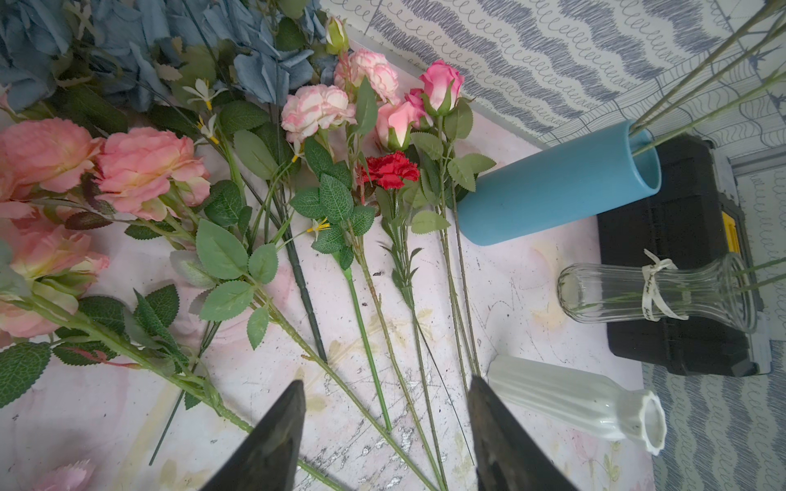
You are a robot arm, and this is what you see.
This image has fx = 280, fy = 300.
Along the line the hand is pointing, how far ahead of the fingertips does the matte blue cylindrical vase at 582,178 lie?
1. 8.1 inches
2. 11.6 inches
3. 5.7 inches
1
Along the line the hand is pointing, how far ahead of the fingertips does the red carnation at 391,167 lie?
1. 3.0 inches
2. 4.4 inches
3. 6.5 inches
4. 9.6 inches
4
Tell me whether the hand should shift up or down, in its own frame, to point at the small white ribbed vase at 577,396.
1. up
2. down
2
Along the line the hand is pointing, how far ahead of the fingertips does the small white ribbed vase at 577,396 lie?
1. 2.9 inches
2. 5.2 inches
2
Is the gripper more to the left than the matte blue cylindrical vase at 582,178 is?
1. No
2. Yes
2
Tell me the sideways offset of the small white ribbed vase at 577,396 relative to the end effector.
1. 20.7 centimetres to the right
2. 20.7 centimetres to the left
1
